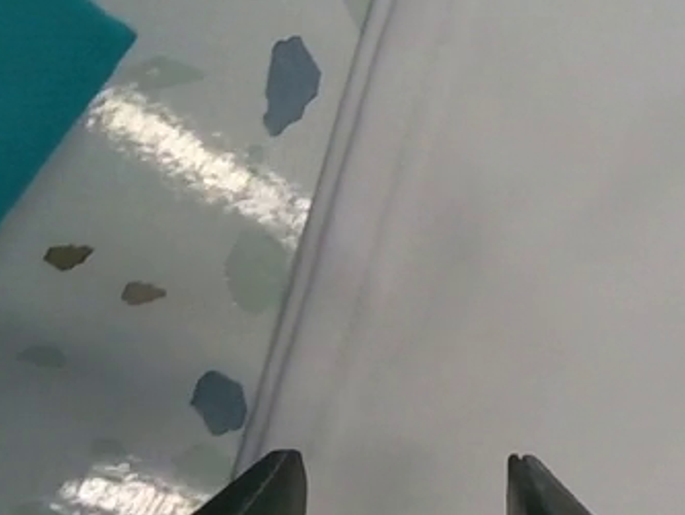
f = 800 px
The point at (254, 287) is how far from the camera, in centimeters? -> 18.8 centimeters
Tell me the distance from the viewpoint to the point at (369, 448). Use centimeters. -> 20.5 centimeters
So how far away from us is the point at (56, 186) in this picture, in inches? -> 6.6 inches
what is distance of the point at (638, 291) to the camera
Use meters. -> 0.239 meters
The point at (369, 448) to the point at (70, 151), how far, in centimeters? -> 9.9 centimeters
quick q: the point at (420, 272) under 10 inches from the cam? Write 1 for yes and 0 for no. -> 1
